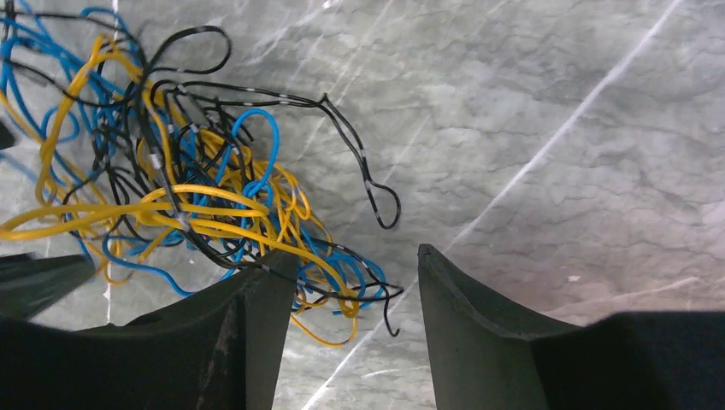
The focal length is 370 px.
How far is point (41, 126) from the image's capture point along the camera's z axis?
0.547 feet

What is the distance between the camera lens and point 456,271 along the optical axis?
0.108 meters

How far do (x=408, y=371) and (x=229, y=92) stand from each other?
152 millimetres

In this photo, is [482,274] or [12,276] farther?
[482,274]

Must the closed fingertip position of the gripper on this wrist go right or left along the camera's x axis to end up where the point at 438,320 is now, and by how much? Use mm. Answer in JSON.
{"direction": "right", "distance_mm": 24}

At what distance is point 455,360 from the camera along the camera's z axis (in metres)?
0.081

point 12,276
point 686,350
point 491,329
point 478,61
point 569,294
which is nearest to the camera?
point 686,350

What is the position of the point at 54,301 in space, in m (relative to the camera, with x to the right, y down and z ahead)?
(-0.092, 0.029, 0.107)

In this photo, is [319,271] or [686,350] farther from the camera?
[319,271]

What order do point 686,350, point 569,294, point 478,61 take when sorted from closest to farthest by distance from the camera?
point 686,350 → point 478,61 → point 569,294

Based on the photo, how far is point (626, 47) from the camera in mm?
129

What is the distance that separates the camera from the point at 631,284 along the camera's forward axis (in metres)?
0.154

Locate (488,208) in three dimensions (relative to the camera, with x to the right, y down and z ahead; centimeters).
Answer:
(4.9, 0.2, 15.2)

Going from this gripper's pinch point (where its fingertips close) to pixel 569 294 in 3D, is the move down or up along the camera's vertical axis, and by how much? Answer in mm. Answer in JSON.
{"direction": "down", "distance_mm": 21}

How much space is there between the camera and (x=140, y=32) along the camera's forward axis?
0.488 feet

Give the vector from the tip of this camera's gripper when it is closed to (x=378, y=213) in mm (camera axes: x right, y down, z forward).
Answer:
(10, -14, 10)

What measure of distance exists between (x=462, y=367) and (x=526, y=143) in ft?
0.322

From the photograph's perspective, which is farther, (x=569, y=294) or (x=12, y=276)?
(x=569, y=294)

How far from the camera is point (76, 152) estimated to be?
167 mm

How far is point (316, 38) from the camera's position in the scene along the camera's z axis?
141 mm

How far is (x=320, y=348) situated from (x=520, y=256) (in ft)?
0.343

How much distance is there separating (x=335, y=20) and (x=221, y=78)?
0.172ft

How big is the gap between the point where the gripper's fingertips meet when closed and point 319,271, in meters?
0.026

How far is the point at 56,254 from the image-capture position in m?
0.187

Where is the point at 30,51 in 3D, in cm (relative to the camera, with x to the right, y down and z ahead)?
(-14.5, -6.5, 15.7)

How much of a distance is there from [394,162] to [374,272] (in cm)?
5.1

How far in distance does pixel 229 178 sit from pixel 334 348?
9.7 cm
